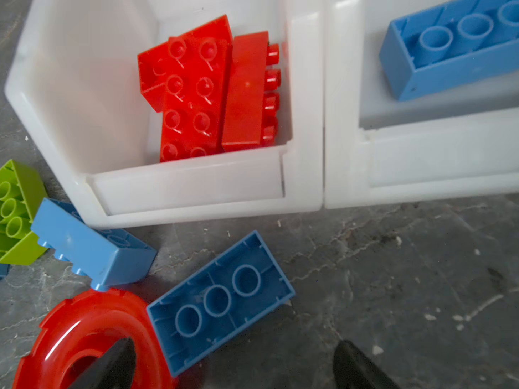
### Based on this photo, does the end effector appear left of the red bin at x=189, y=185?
No.

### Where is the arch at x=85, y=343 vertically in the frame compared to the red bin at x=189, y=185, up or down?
down

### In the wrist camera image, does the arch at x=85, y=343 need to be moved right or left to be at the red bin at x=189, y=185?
right

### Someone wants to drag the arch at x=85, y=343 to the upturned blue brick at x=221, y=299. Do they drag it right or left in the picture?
right

